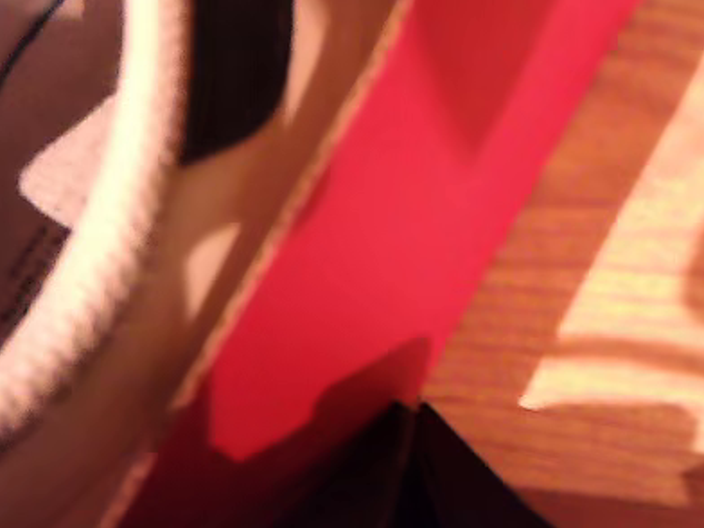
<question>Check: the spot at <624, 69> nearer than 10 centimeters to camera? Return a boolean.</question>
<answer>false</answer>
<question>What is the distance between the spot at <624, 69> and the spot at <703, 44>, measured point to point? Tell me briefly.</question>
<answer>Around 1.5 centimeters.</answer>
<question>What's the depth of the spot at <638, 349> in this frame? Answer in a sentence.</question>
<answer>It's about 14.5 centimeters away.</answer>
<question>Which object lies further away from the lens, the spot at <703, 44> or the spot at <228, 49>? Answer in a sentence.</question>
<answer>It would be the spot at <703, 44>.</answer>
